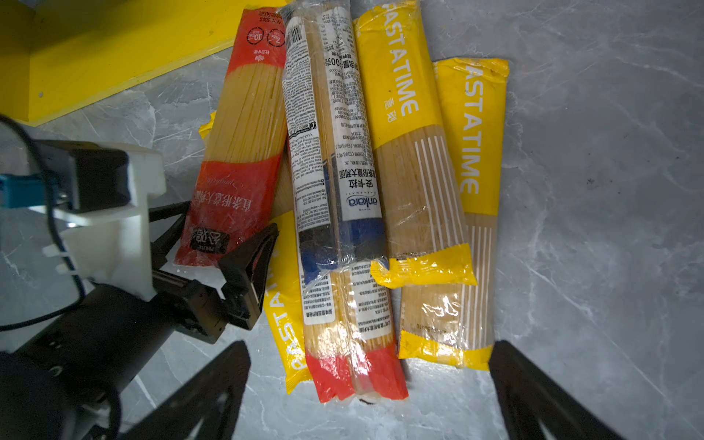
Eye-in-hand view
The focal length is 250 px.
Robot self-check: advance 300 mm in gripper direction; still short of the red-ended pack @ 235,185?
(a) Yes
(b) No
(b) No
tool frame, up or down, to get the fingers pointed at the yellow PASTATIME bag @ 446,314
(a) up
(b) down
(b) down
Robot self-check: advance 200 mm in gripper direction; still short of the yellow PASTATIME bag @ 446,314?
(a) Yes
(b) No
(b) No
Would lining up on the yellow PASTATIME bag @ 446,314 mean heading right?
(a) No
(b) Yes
(b) Yes
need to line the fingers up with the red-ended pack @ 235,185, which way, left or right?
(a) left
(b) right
(a) left
